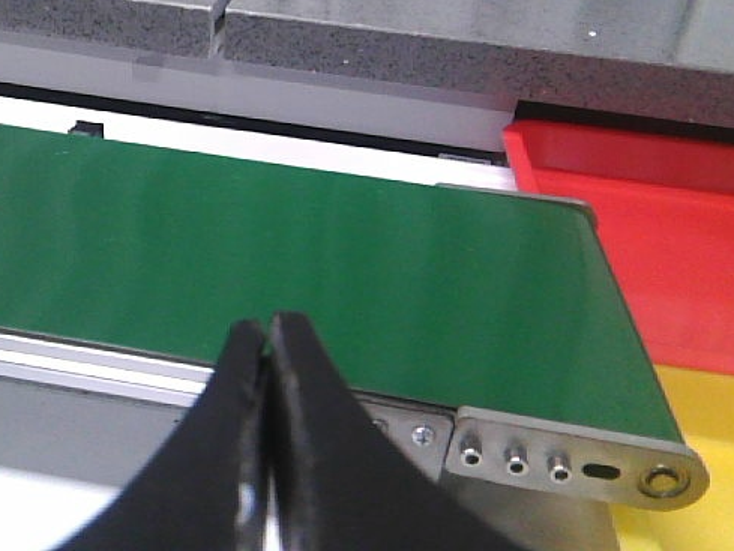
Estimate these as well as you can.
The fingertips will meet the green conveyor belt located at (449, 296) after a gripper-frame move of 0.071 m right, 0.080 m down and 0.165 m forward.
